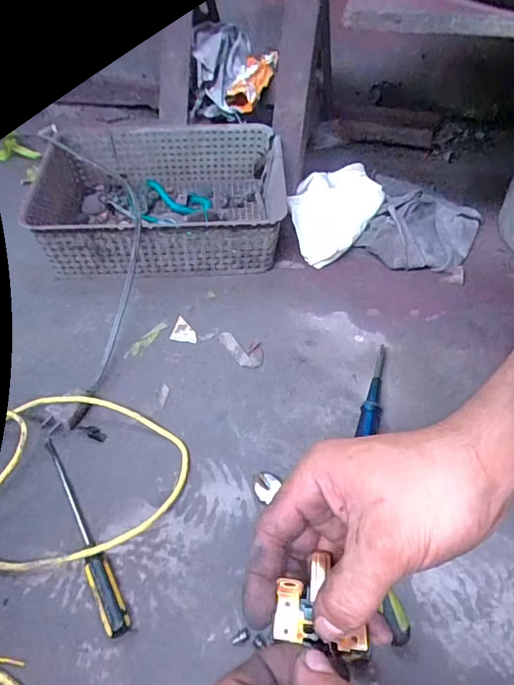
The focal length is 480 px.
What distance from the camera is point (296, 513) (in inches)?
9.17

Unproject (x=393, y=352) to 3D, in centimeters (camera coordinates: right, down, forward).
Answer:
(16.8, 1.3, 58.5)

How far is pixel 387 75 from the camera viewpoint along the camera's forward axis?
846mm

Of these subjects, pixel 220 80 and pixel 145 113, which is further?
pixel 145 113

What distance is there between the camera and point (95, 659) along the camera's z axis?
1.251 feet

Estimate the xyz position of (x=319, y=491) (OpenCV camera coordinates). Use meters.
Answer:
(0.030, 0.072, 0.231)

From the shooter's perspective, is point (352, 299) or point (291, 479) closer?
point (291, 479)

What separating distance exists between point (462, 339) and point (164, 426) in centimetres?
38.6

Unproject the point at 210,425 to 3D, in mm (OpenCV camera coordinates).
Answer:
(-51, 92, 526)

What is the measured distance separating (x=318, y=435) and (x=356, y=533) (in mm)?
312

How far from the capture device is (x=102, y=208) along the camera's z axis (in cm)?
75.2

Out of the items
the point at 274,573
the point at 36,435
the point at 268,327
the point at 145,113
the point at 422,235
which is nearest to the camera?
the point at 274,573

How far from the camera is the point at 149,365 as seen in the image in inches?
22.77

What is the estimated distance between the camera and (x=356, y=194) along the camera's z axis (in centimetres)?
77.0

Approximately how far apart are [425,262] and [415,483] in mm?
536

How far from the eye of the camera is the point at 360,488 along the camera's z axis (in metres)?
0.216

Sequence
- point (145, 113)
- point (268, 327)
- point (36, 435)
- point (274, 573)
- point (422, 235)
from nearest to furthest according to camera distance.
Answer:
point (274, 573) → point (36, 435) → point (268, 327) → point (422, 235) → point (145, 113)

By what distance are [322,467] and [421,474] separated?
0.047 meters

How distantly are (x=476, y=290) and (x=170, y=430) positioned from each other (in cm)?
45.4

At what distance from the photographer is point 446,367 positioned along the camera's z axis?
57.9 centimetres

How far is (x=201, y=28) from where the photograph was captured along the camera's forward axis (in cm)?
77.2
